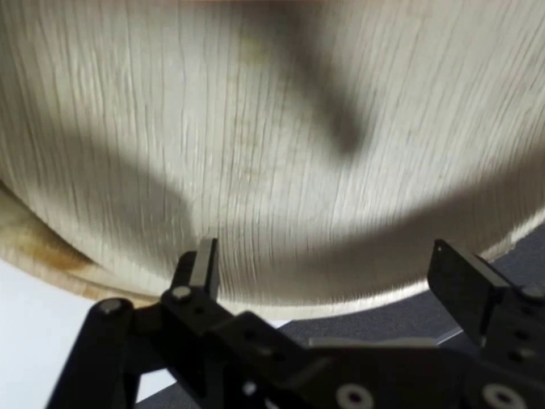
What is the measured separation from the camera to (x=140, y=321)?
108mm

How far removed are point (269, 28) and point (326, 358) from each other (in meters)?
0.12

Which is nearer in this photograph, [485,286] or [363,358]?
[363,358]

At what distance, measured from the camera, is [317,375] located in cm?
7.7

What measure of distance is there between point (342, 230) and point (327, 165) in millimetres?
37

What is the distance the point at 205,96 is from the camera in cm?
15.0

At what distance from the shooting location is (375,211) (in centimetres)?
20.2

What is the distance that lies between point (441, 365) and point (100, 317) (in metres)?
0.08

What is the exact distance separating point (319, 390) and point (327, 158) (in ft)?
0.41

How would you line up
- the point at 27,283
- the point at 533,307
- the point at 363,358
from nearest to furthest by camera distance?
the point at 363,358
the point at 533,307
the point at 27,283

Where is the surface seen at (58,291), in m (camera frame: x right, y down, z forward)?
(-0.108, 0.044, 0.190)

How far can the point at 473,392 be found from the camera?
7.3 cm

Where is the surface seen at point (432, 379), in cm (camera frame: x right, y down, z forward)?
(3.2, 3.5, 8.1)

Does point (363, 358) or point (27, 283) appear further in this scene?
point (27, 283)

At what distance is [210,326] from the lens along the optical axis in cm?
9.7

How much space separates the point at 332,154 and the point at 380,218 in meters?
0.04

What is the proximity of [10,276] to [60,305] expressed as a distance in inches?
1.30

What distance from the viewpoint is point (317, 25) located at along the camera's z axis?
0.492 ft

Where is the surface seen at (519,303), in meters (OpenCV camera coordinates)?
(0.070, 0.028, 0.117)

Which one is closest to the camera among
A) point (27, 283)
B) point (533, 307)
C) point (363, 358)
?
point (363, 358)

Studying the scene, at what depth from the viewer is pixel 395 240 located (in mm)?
205

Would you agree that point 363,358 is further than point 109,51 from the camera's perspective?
No

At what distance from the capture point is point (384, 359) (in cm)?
8.7
